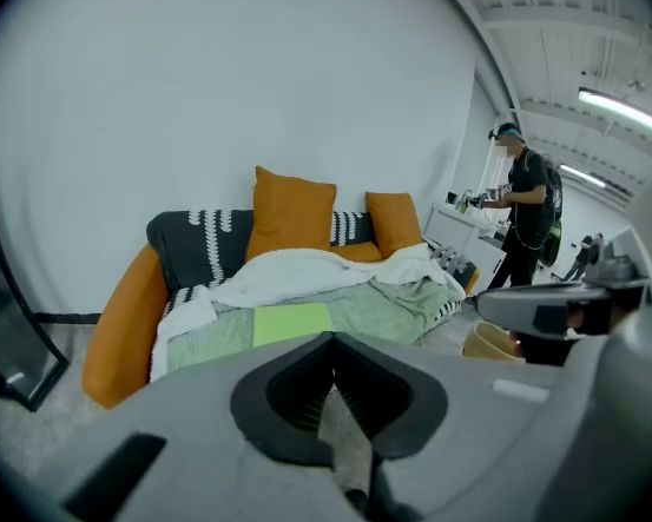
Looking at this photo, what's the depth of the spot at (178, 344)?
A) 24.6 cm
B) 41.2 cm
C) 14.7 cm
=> B
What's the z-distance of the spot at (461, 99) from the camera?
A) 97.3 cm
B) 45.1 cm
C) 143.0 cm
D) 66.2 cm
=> A
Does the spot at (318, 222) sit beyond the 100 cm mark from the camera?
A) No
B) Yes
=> A
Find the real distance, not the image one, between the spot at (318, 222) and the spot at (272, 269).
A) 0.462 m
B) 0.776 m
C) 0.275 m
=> C
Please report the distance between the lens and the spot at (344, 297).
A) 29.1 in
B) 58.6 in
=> A
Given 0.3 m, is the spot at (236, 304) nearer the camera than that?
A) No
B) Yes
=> A
